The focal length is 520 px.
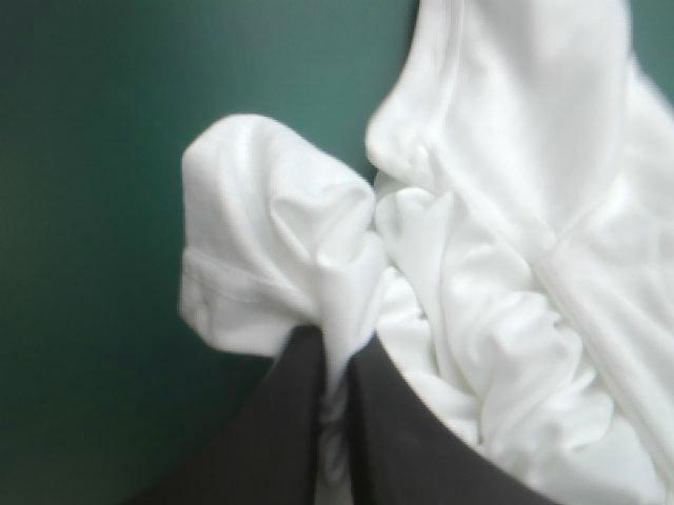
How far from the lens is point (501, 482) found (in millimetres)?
63

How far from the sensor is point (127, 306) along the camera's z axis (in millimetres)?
218

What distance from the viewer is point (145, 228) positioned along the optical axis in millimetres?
229

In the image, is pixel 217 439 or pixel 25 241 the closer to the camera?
pixel 217 439

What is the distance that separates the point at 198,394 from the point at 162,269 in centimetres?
5.4

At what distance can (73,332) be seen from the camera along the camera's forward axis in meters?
0.21

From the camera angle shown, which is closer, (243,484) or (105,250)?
(243,484)

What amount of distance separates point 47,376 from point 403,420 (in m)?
0.18

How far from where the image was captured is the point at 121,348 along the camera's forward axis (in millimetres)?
213

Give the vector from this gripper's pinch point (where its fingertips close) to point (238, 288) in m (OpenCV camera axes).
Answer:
(-0.024, -0.017, 0.004)

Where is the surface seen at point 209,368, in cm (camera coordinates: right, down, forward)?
(-5.0, 5.8, 21.2)

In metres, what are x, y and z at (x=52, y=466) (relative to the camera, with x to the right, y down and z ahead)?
(-0.106, 0.091, 0.200)

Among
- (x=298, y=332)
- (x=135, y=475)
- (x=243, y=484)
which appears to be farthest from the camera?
(x=135, y=475)

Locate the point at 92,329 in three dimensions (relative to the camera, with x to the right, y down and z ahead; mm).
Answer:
(-98, 42, 215)

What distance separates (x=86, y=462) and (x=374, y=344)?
15.4 centimetres

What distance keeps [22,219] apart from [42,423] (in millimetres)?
86

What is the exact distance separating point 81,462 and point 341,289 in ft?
0.49

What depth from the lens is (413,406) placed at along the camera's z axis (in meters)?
0.08

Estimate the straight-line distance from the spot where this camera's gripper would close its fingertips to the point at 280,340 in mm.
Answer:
15

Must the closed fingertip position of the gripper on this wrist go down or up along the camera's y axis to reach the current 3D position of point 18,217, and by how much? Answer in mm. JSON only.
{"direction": "up", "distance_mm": 36}

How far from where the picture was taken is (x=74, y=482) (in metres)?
0.20

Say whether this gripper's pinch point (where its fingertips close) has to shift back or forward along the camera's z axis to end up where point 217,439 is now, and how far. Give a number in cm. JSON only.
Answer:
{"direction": "back", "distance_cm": 4.6}

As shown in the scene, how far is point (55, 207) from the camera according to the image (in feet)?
0.75

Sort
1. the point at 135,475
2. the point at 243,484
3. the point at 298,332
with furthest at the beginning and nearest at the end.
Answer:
the point at 135,475, the point at 298,332, the point at 243,484

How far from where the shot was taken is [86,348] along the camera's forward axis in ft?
0.70

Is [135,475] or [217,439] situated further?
[135,475]
